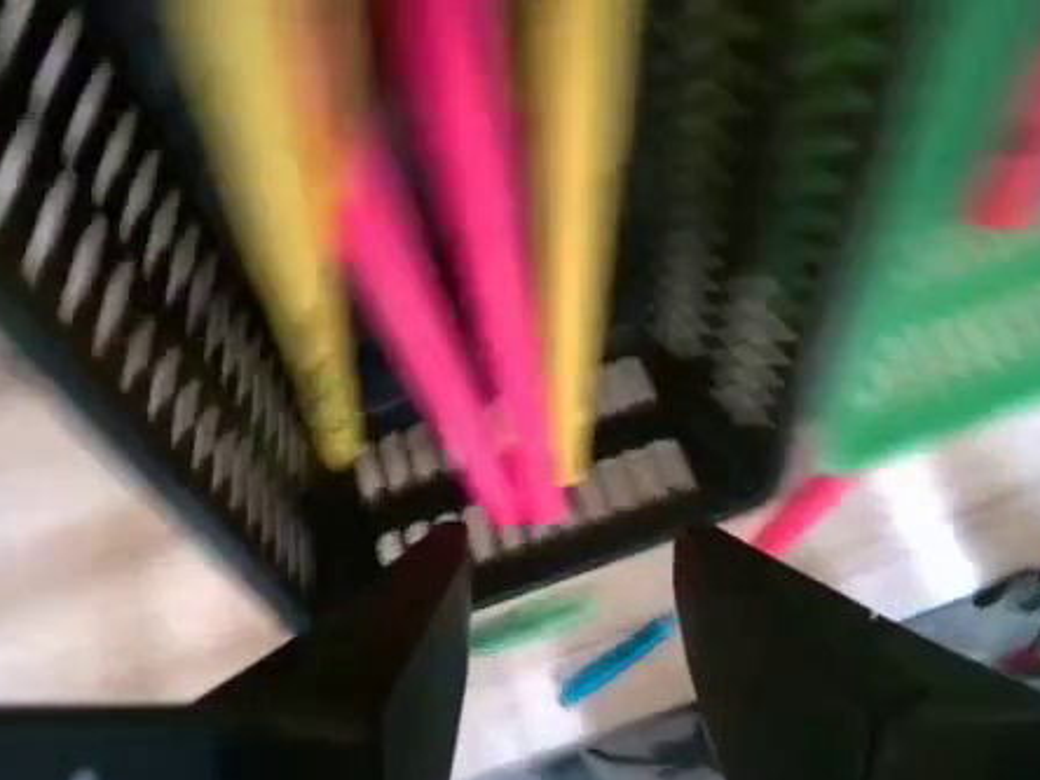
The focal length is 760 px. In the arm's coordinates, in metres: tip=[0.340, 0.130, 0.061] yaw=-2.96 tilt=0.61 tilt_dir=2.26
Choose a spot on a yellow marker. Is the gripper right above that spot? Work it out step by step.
Yellow marker: at (575, 214)
Where the gripper would land: (476, 334)
Gap right in the image ≈ 0.021 m
Gap up in the image ≈ 0.019 m
Image right, in the arm's axes = (cos(yaw), sin(yaw)) = (cos(-2.96), sin(-2.96)) = (-0.984, -0.181)
Image up, in the arm's axes = (-sin(yaw), cos(yaw)) = (0.181, -0.984)
Move = gap right · image right + gap up · image up = 0.021 · (-0.984, -0.181) + 0.019 · (0.181, -0.984) = (-0.017, -0.022) m
Target = tip + move = (0.340, 0.130) + (-0.017, -0.022) = (0.323, 0.108) m
Distance to move = √((-0.017)² + (-0.022)²) = 0.028 m
Lined up (within 0.02 m)? 0.028 ≥ 0.02, so no
